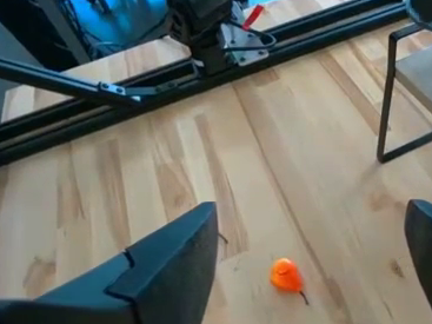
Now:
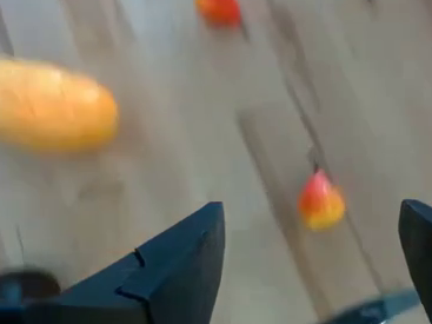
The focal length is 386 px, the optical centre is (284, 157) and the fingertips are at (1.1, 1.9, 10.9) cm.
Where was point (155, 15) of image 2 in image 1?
[241, 286]
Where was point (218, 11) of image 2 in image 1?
[286, 283]
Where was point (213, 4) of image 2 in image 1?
[283, 278]
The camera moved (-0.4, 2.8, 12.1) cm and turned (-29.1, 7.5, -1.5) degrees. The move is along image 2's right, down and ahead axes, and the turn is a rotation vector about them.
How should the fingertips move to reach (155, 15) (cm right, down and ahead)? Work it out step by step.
Same point in image 1: (241, 286)
Lens distortion: small
With the camera's turn undone = (241, 286) rotated by (29.1, -7.5, 1.5) degrees = (189, 83)
Parallax in y = 83 − 15 = 68 px
Pixels from centre = 83 − 157 = -74 px
Depth = (focal length × move down − pixels from centre × move ahead) / parallax = (386 × 2.8 − (-74) × 12.1) / 68 = (1080.8 − (-895.4)) / 68 = 1976.2 / 68 = 29.1 cm
Right of the camera = (x − centre x) × depth / focal length = (155 − 284) × 29.1 / 386 = -9.7 cm
Down from the camera = (y − centre y) × depth / focal length = (15 − 157) × 29.1 / 386 = -10.7 cm
From the fingertips = (right, down, depth) − fingertips = (-9.7, -10.7, 29.1) − (1.1, 1.9, 10.9) = (-10.8, -12.6, 18.2) cm
If I closed now, would that point be between the fingertips? no
